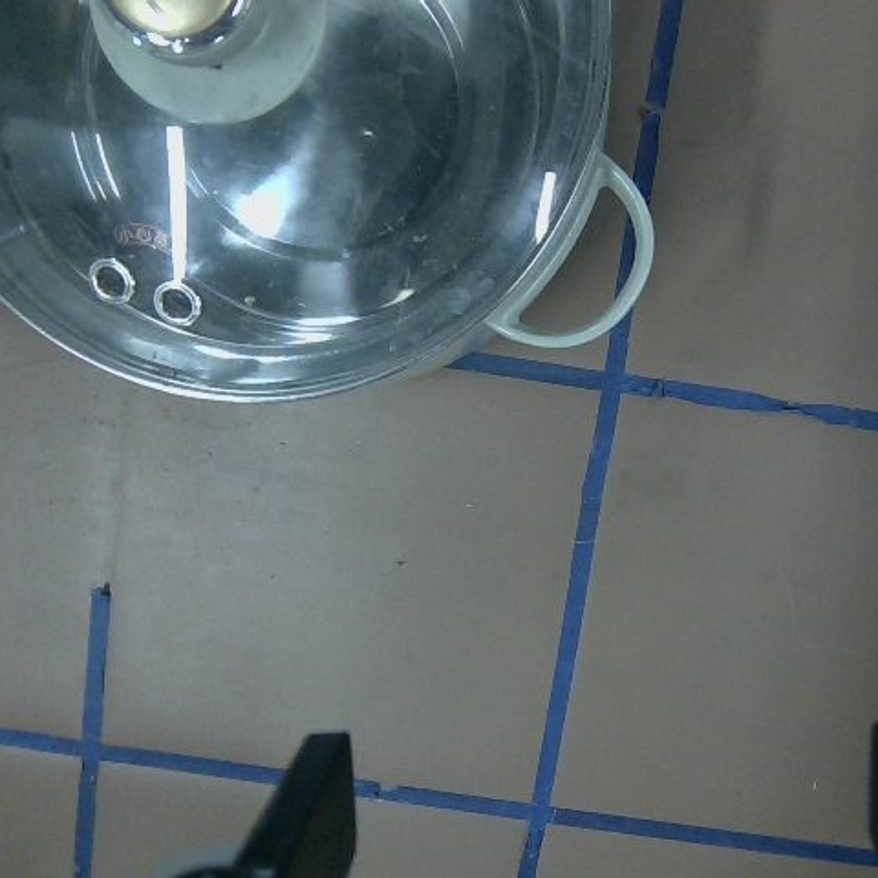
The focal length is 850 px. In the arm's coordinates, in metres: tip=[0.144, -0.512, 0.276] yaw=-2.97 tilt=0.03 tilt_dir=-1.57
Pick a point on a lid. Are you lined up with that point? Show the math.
Lid: pixel (244, 200)
Spot straight below the gripper: (566, 506)
Gap right in the image ≈ -0.143 m
Gap up in the image ≈ 0.148 m
Image right, in the arm's axes = (cos(yaw), sin(yaw)) = (cos(-2.97), sin(-2.97)) = (-0.985, -0.171)
Image up, in the arm's axes = (-sin(yaw), cos(yaw)) = (0.171, -0.985)
Move = gap right * image right + gap up * image up = -0.143 * (-0.985, -0.171) + 0.148 * (0.171, -0.985) = (0.166, -0.121) m
Target = tip + move = (0.144, -0.512) + (0.166, -0.121) = (0.310, -0.633) m
Length of the move = sqrt(0.166^2 + (-0.121)^2) = 0.205 m
Lined up (within 0.02 m)? 0.205 >= 0.02, so no
